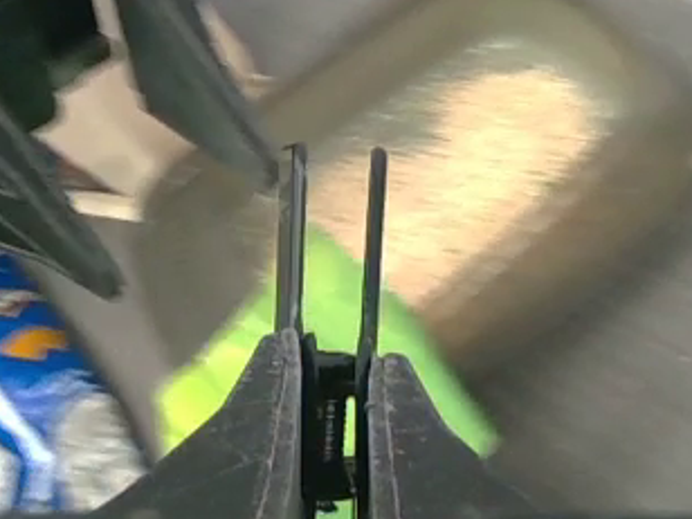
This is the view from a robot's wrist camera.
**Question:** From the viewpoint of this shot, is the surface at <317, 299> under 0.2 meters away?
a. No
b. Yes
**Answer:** a. No

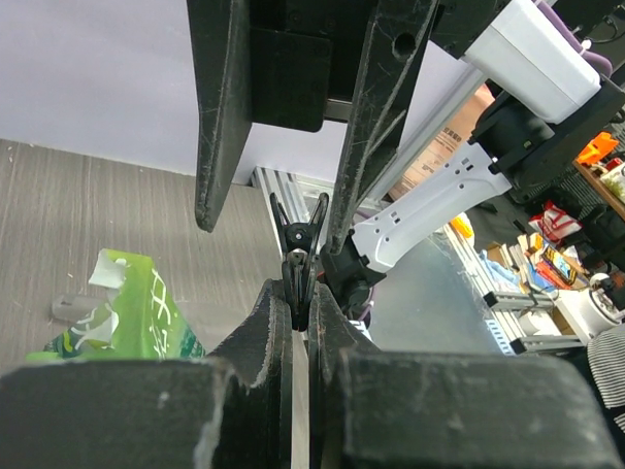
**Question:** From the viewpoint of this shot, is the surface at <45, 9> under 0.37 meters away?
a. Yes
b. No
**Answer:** b. No

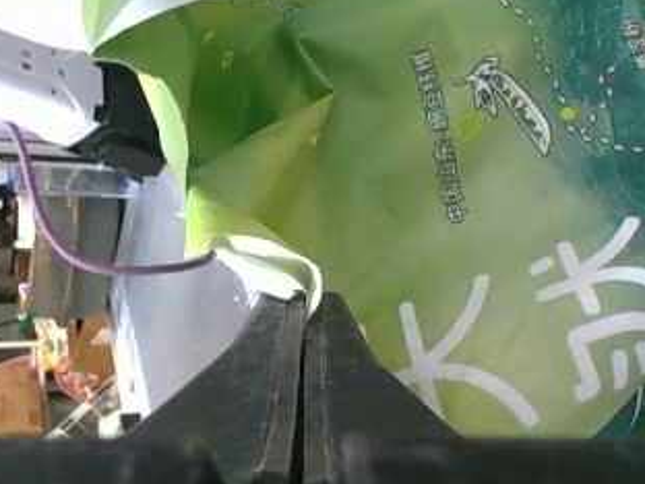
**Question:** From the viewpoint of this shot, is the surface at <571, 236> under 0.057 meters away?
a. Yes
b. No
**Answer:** b. No

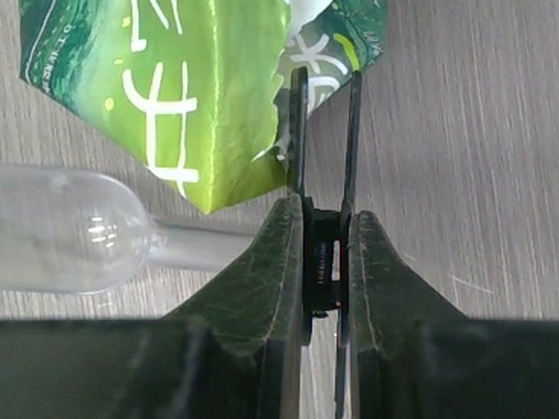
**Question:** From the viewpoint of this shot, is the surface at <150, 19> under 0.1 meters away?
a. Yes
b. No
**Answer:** b. No

